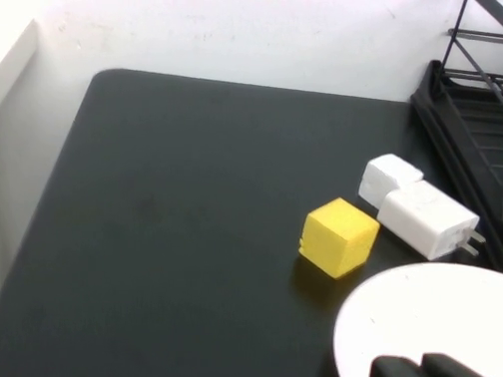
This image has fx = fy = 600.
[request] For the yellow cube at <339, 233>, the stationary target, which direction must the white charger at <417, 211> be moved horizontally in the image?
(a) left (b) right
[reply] a
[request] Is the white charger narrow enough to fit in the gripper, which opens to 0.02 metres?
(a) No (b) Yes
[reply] a
